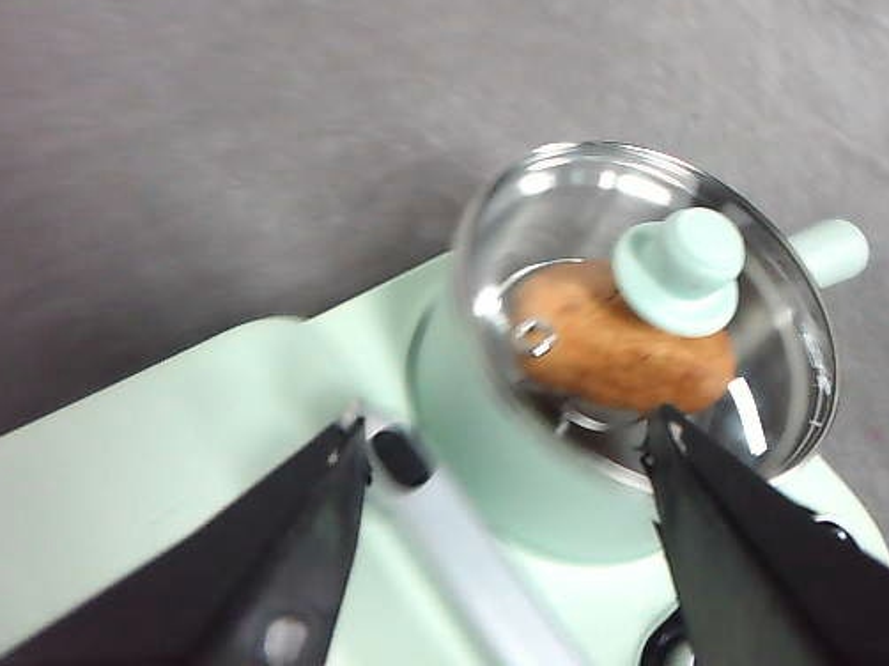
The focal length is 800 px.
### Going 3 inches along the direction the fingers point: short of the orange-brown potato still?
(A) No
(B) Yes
B

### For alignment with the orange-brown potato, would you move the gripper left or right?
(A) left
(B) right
B

